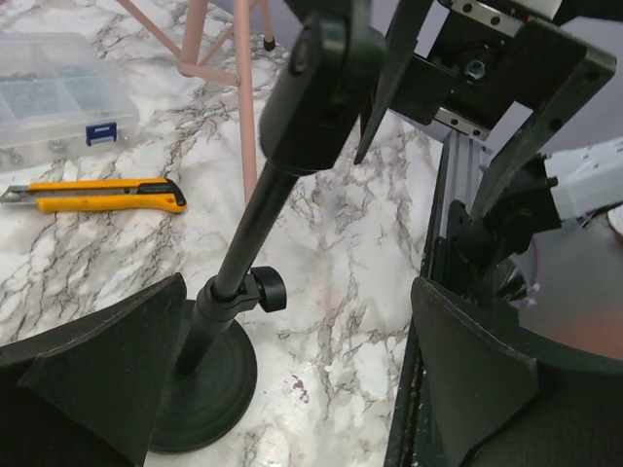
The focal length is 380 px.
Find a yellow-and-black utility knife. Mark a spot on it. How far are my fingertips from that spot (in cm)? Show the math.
Where the fingertips would meet: at (297, 286), depth ~ 14.9 cm
Yellow-and-black utility knife: at (141, 194), depth ~ 35.7 cm
Forward = object depth - fingertip depth = 35.7 - 14.9 = 20.8 cm
Right of the fingertips ~ -15.6 cm
Down from the fingertips ~ -6.0 cm
Distance = sqrt(forward**2 + right**2 + down**2) = sqrt(20.8**2 + (-15.6)**2 + (-6.0)**2) = 26.7 cm
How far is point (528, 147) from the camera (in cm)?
25.6
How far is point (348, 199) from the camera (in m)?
0.495
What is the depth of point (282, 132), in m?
0.099
